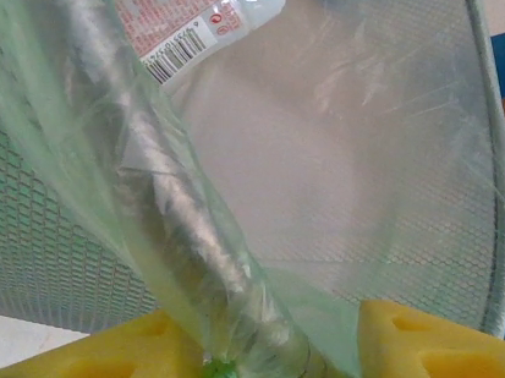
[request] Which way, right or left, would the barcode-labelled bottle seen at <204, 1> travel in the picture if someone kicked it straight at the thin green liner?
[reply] right
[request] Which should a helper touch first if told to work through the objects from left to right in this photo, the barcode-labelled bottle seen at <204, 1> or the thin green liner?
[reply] the barcode-labelled bottle
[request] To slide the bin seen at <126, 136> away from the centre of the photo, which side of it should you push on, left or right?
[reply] right
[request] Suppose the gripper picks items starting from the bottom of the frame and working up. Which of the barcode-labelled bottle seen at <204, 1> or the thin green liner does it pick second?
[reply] the barcode-labelled bottle
